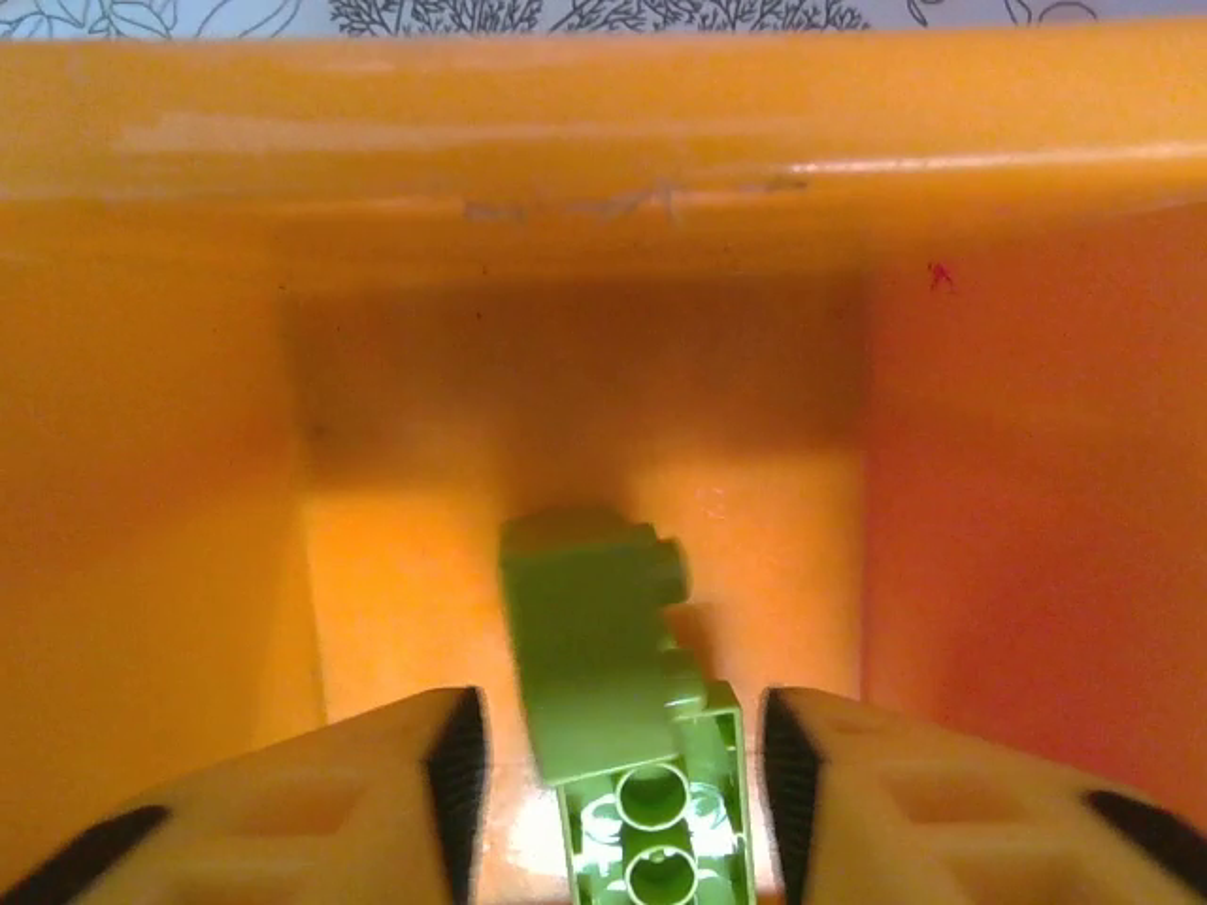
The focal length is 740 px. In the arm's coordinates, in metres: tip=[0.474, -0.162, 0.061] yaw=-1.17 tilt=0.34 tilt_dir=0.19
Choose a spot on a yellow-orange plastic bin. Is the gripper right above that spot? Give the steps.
Yellow-orange plastic bin: pixel (566, 132)
Going straight down, the gripper lands at: (619, 696)
Error right in the picture ~ -0.006 m
Error up in the picture ~ 0.060 m
Picture right, in the arm's axes = (cos(yaw), sin(yaw)) = (cos(-1.17), sin(-1.17)) = (0.390, -0.921)
Picture up, in the arm's axes = (-sin(yaw), cos(yaw)) = (0.921, 0.390)
Move = error right * picture right + error up * picture up = -0.006 * (0.390, -0.921) + 0.060 * (0.921, 0.390) = (0.053, 0.029) m
Goal = tip + move = (0.474, -0.162) + (0.053, 0.029) = (0.527, -0.133) m
Length of the move = sqrt(0.053**2 + 0.029**2) = 0.060 m
Lined up (within 0.02 m)? 0.060 >= 0.02, so no
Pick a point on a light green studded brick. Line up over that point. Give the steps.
Light green studded brick: pixel (595, 623)
Going straight down, the gripper lands at: (619, 696)
Error right in the picture ~ -0.003 m
Error up in the picture ~ 0.009 m
Picture right, in the arm's axes = (cos(yaw), sin(yaw)) = (cos(-1.17), sin(-1.17)) = (0.390, -0.921)
Picture up, in the arm's axes = (-sin(yaw), cos(yaw)) = (0.921, 0.390)
Move = error right * picture right + error up * picture up = -0.003 * (0.390, -0.921) + 0.009 * (0.921, 0.390) = (0.007, 0.006) m
Goal = tip + move = (0.474, -0.162) + (0.007, 0.006) = (0.481, -0.156) m
Length of the move = sqrt(0.007**2 + 0.006**2) = 0.009 m
Lined up before the move (within 0.02 m)? 0.009 < 0.02, so yes
